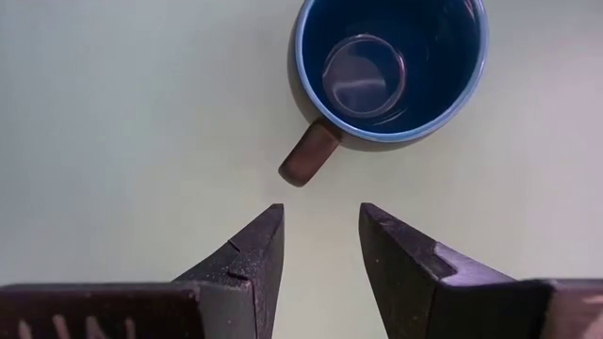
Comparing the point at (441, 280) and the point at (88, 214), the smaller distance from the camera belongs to the point at (441, 280).
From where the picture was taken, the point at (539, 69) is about 0.224 m away.
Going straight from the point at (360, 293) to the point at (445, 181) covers 0.117 m.
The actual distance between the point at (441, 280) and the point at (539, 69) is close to 0.241 m.
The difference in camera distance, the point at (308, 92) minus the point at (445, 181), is -0.109 m.
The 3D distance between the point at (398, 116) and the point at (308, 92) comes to 0.084 m.
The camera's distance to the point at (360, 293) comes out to 0.263 m.
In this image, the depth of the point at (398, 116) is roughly 0.195 m.
